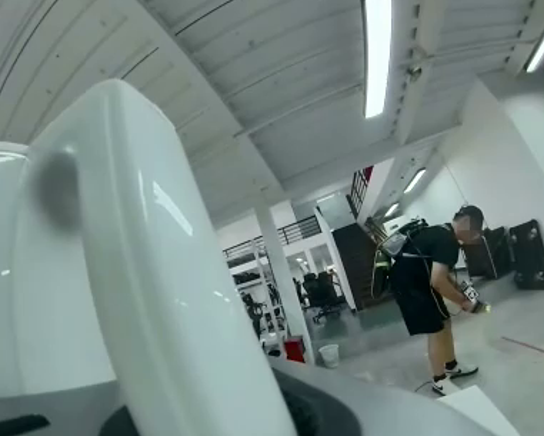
The z-distance from the camera to point column 276, row 262 is 316 centimetres.
The distance separating point column 276, row 262 and point column 351, row 103 is roughly 228 centimetres.
Point column 236, row 163 is at a depth of 265 centimetres.
